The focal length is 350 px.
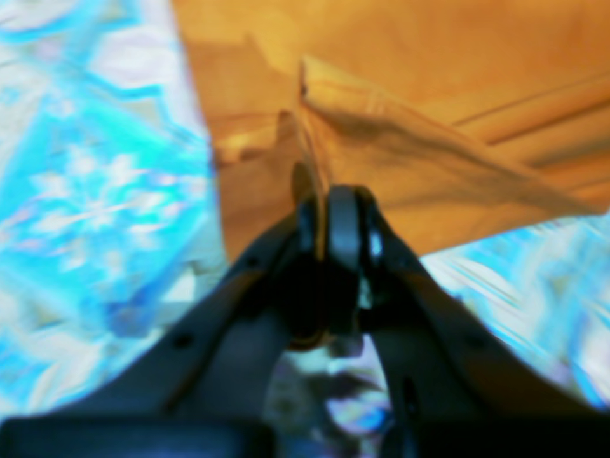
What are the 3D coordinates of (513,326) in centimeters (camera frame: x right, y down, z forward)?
(10.3, 4.8, 16.1)

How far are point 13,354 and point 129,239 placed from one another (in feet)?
0.274

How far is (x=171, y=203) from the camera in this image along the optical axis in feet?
0.571

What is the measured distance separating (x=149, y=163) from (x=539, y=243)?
0.636 feet

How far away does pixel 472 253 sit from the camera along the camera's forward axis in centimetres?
16.0

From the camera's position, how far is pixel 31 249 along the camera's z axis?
0.181 m

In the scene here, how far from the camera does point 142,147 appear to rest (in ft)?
0.574

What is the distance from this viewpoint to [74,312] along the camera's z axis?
182 mm

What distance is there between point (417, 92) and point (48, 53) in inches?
6.99

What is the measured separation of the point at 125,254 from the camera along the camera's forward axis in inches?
7.00

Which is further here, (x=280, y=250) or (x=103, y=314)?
(x=103, y=314)

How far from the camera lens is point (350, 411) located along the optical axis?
0.165 m

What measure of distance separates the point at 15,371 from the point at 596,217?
29.8 centimetres

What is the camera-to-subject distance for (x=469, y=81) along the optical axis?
149mm

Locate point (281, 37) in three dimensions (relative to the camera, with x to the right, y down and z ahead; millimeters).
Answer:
(-11, -91, 166)

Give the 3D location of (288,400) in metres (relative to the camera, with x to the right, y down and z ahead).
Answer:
(-0.008, 0.084, 0.169)

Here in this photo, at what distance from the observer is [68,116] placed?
178mm

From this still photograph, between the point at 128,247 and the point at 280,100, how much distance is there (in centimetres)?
10.3

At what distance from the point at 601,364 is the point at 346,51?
0.197 metres

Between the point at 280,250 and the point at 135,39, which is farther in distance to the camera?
the point at 135,39
